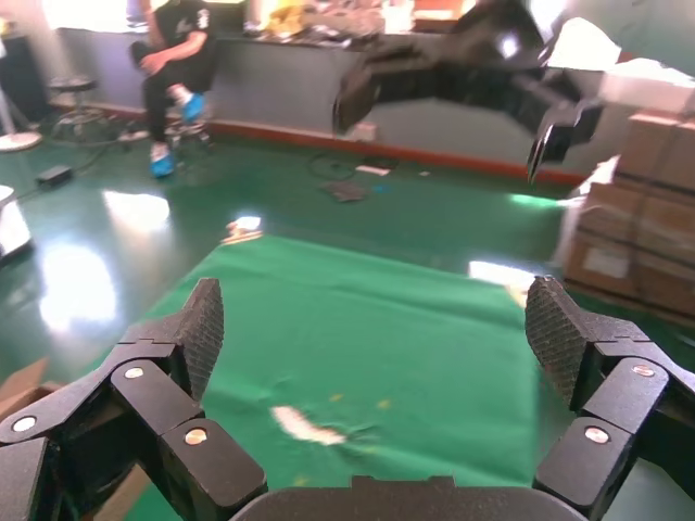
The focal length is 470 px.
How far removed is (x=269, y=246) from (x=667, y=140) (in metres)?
1.42

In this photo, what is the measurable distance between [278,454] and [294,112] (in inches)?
118.30

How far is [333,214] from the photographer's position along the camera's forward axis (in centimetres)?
248.5

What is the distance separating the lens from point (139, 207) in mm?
2522

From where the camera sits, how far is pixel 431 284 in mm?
821

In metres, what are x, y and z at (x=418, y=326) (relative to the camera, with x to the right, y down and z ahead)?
(0.110, 0.102, 0.731)

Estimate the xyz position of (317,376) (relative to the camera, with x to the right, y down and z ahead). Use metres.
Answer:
(-0.040, 0.157, 0.640)

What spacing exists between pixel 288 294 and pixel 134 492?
0.37m

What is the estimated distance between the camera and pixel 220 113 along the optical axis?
11.332 ft

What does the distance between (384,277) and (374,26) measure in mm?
2549

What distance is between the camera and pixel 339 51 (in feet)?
9.70

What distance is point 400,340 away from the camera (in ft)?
2.31

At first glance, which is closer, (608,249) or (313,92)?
(608,249)

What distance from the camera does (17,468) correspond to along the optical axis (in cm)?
7.9

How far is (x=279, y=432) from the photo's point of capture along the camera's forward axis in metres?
0.56

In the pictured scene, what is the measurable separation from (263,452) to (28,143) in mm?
3497

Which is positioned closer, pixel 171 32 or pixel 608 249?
pixel 608 249

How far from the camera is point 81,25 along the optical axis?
342.4 centimetres

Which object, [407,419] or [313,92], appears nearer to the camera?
[407,419]

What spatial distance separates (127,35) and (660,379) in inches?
156.10

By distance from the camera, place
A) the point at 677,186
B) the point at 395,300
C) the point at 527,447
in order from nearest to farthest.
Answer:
the point at 527,447, the point at 395,300, the point at 677,186

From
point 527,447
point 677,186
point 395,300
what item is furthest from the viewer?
point 677,186

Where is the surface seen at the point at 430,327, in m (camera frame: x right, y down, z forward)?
(0.129, 0.104, 0.732)
